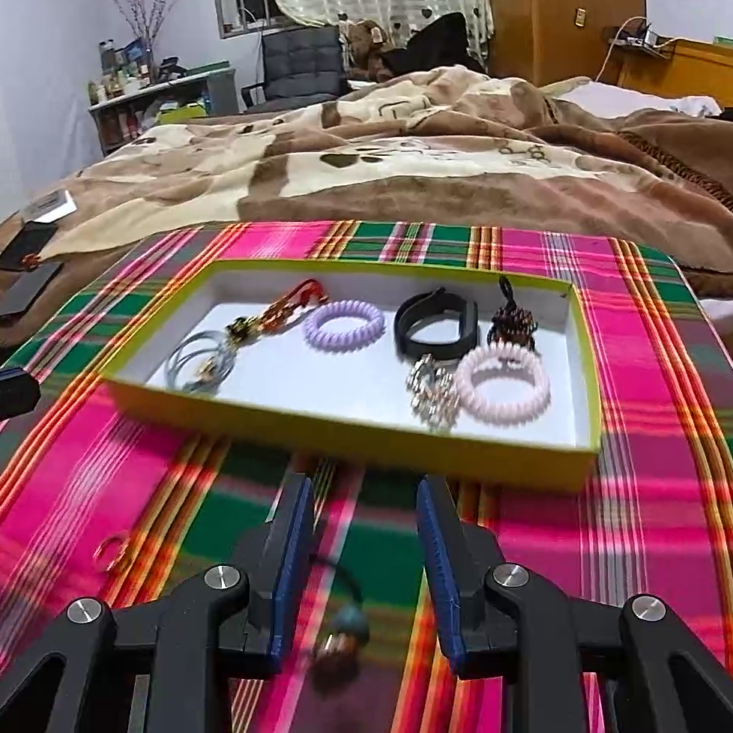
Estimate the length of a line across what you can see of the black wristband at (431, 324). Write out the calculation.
Real span ≈ 5.4 cm
Opposite edges: (393, 324), (477, 324)
Span in the image = 477 - 393 = 84 px
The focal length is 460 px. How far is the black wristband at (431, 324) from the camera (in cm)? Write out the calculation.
Depth = focal length * real span / span in the image = 460 * 5.4 / 84 = 29.6 cm
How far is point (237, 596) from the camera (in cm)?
7.5
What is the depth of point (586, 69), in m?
1.484
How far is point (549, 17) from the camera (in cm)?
137.3
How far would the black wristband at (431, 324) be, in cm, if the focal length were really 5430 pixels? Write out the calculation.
Depth = focal length * real span / span in the image = 5430 * 5.4 / 84 = 349.1 cm
